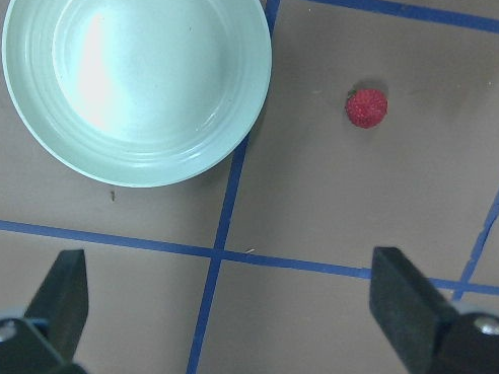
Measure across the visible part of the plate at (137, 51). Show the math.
Physical span ≈ 19.6 cm
Edge pixels: (2, 53), (270, 53)
Span in the image = 270 − 2 = 268 px
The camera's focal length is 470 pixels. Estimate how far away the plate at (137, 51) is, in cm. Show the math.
Depth = focal length × physical span / span in the image = 470 × 19.6 / 268 = 34.4 cm
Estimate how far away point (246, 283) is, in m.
0.454
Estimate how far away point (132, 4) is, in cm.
35.6
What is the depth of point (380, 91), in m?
0.388
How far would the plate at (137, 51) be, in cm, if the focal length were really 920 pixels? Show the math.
Depth = focal length × physical span / span in the image = 920 × 19.6 / 268 = 67.3 cm
